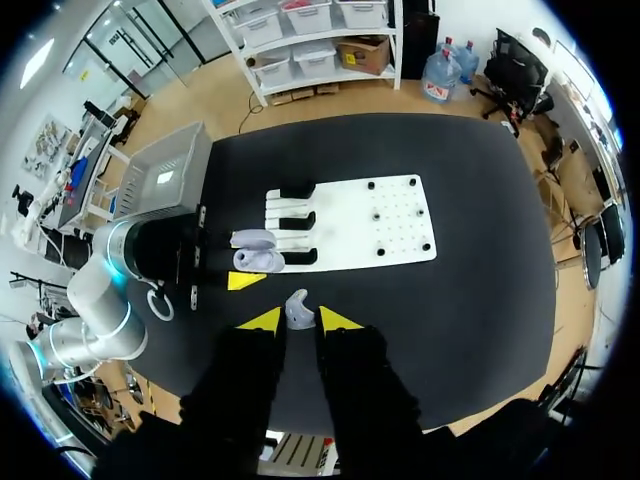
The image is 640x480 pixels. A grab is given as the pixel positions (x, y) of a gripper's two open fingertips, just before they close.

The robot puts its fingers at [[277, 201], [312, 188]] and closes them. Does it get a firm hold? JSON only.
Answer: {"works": false, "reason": "finger_hits_object"}

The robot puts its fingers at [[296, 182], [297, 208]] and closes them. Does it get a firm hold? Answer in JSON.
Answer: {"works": true}

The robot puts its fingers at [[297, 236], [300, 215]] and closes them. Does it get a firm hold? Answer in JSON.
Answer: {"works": true}

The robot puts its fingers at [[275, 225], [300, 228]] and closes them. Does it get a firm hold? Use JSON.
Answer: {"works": false, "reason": "finger_hits_object"}

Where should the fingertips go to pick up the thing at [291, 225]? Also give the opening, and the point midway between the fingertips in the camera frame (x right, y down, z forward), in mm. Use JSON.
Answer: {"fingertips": [[299, 214], [300, 237]], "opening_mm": 41, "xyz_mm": [-13, -13, 362]}

